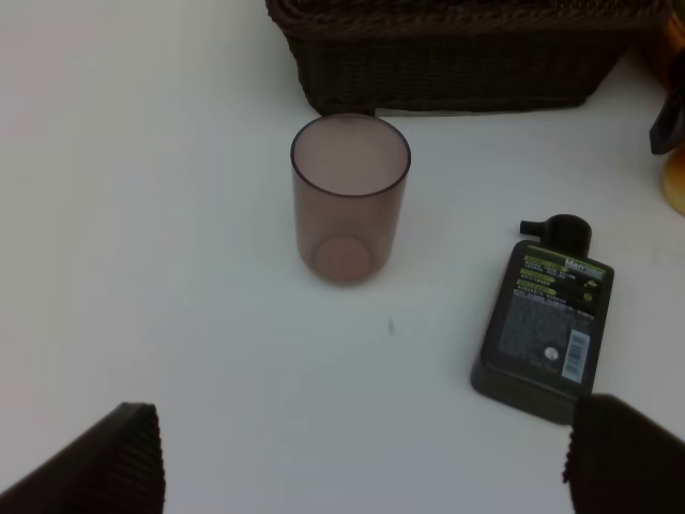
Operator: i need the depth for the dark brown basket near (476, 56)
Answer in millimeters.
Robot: approx. 476 millimeters
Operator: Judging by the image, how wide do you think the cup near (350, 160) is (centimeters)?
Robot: approx. 6.3 centimeters
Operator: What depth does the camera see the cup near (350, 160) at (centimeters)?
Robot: approx. 41.3 centimeters
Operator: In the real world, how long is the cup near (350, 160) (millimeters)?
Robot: approx. 108 millimeters
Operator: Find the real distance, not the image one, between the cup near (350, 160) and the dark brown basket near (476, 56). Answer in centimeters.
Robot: approx. 14.0 centimeters
